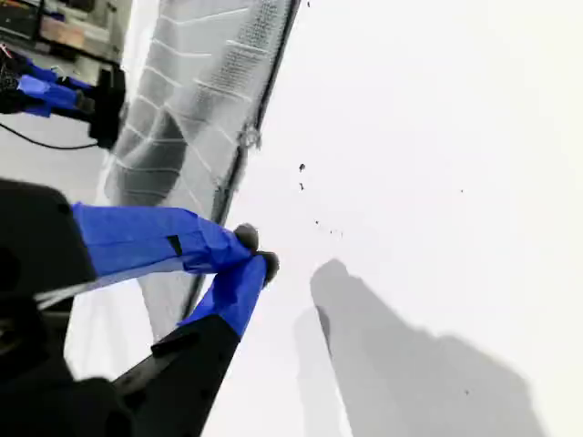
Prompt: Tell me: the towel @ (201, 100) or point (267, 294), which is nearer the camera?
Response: Point (267, 294)

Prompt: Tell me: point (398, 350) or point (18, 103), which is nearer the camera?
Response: Point (398, 350)

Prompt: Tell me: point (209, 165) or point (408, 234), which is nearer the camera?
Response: Point (408, 234)

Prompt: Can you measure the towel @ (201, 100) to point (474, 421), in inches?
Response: Approximately 8.6 inches

